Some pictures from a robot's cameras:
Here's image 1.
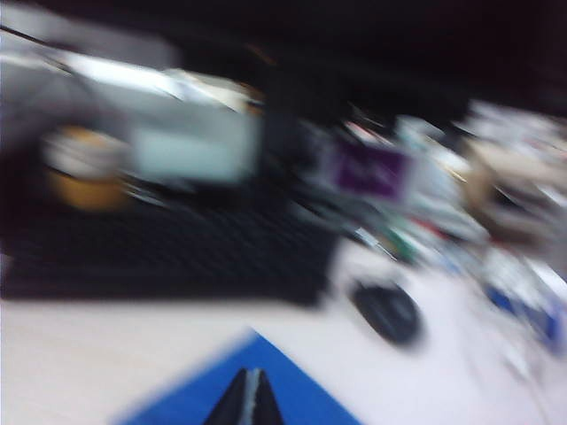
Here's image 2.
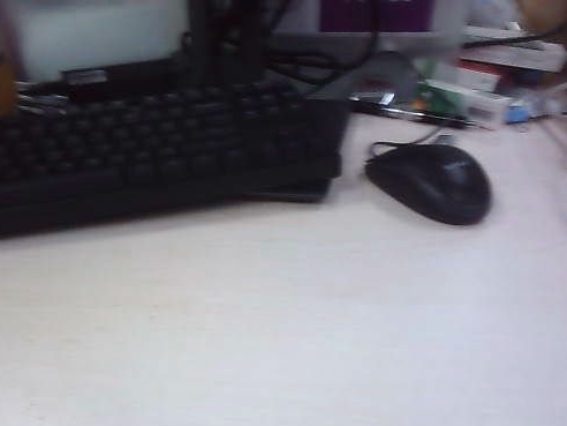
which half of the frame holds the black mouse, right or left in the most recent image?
Right
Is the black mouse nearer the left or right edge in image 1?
Right
